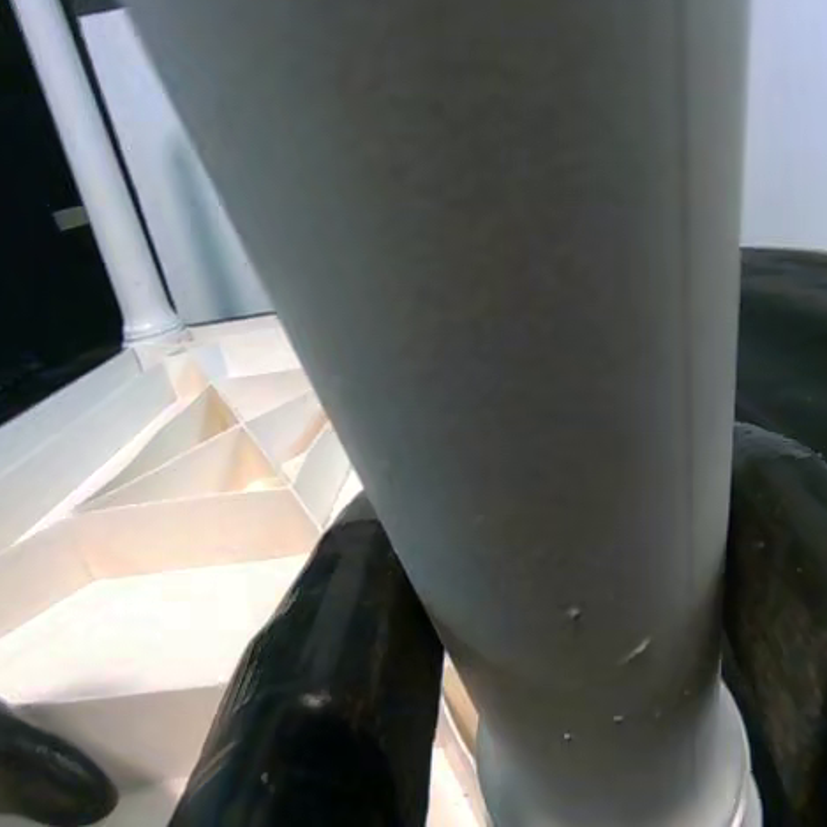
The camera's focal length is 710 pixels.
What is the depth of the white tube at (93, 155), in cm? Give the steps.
True span ≈ 3.2 cm
Opposite edges: (69, 164), (112, 149)
Span in pixels = √((112 - 69)² + (164 - 149)²) = 46 px
Depth = focal length × true span / span in pixels = 710 × 3.2 / 46 = 49.4 cm
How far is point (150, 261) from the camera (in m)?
0.549
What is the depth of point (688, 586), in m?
0.064
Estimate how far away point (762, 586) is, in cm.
6.5
